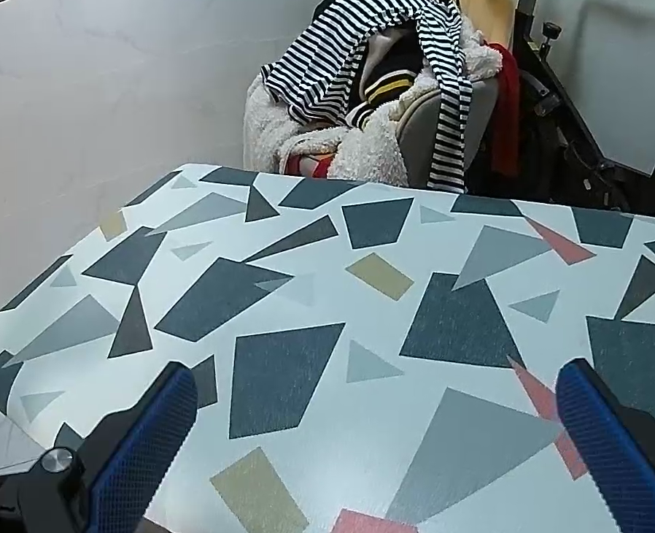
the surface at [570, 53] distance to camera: 1.208 meters
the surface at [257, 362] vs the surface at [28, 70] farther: The surface at [28, 70]
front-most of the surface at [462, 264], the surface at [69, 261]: The surface at [462, 264]
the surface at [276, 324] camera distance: 0.468 meters
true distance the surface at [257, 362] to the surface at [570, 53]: 1.409 meters
